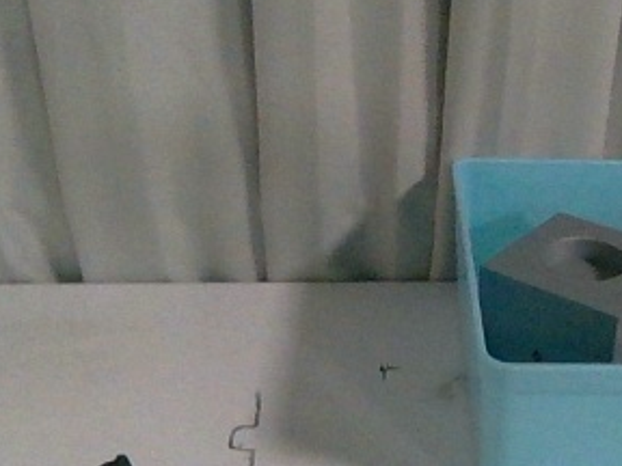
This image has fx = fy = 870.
Prompt: I need to know: is the surface at column 134, row 389 over 81 centimetres from the camera? Yes or no?
Response: No

Prompt: How far would I have to move to get from the surface at column 147, row 78 to the surface at column 528, row 322 in a straight line? (in cm) No need to be exact. Don't use digits.
Response: Twenty-eight centimetres

Prompt: In this image, is the surface at column 147, row 78 over 110 centimetres away from the camera? Yes or no?
Response: No

Prompt: how far between the surface at column 381, row 119 and the surface at column 467, row 190
(in cm) No need to be exact. Don't use digits.
Response: Seven centimetres

Prompt: Depth of the surface at column 381, row 119 from the viewer? (in cm) No need to be exact. Don't use digits.
Response: Fifty-seven centimetres

Prompt: In terms of distance to the camera, which is greater: the surface at column 325, row 369 or the surface at column 528, row 322?
Response: The surface at column 325, row 369

